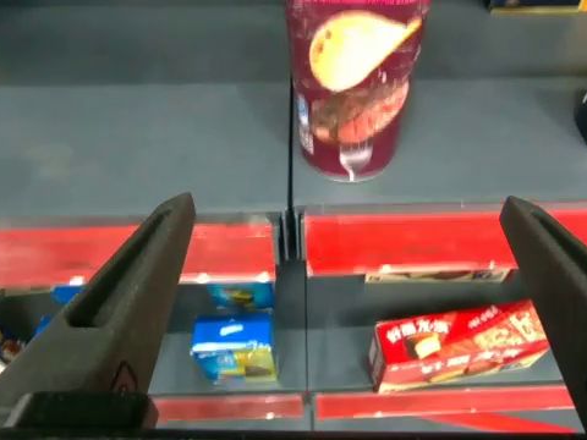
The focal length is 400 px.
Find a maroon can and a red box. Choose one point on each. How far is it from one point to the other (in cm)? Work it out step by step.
Maroon can: at (355, 37), depth ≈ 18.4 cm
Red box: at (442, 347), depth ≈ 46.9 cm
Offset across the image ≈ 26.7 cm
Depth offset = 46.9 - 18.4 = 28.5 cm
Straight-line distance = √(offset across the image² + depth offset²) = √(26.7² + 28.5²) = 39.1 cm
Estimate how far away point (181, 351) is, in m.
0.56
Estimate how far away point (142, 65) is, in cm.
34.0
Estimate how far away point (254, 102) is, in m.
0.30
